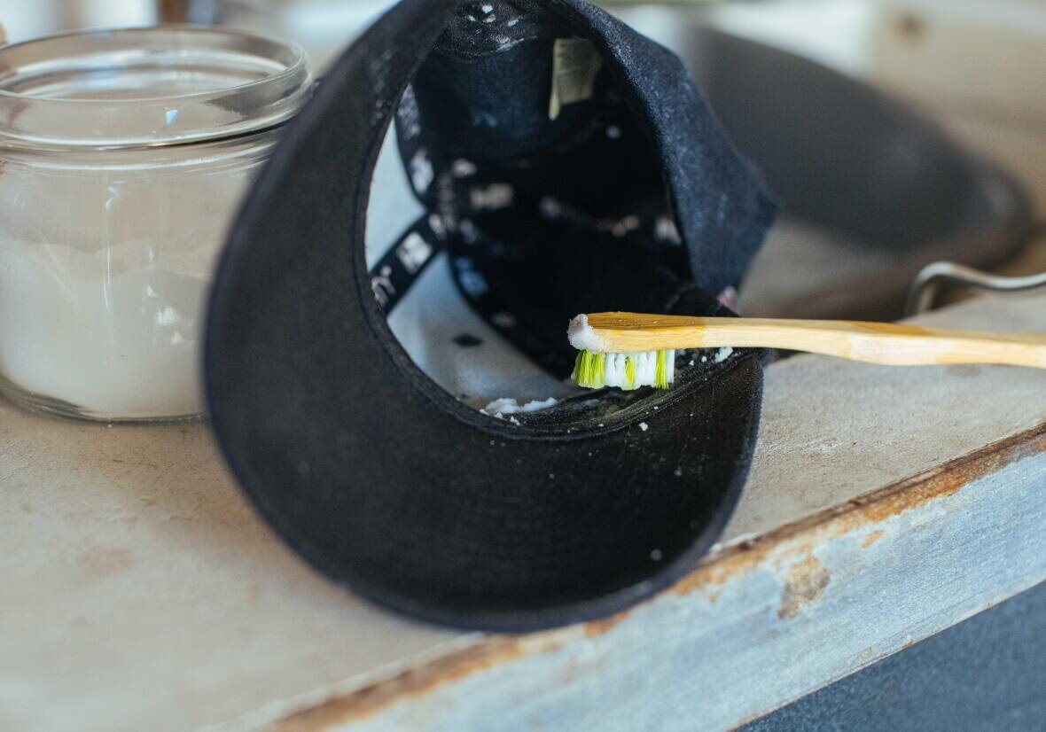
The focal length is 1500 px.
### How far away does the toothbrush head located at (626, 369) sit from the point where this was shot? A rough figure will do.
The estimated depth of the toothbrush head located at (626, 369) from the camera is 419 millimetres.

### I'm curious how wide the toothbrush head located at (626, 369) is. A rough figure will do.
The toothbrush head located at (626, 369) has a width of 10 millimetres.

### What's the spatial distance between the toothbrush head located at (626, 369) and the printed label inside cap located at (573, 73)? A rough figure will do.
Measured point to point, the toothbrush head located at (626, 369) and the printed label inside cap located at (573, 73) are 101 millimetres apart.

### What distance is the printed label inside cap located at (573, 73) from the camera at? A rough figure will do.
The camera depth at the printed label inside cap located at (573, 73) is 461 millimetres.

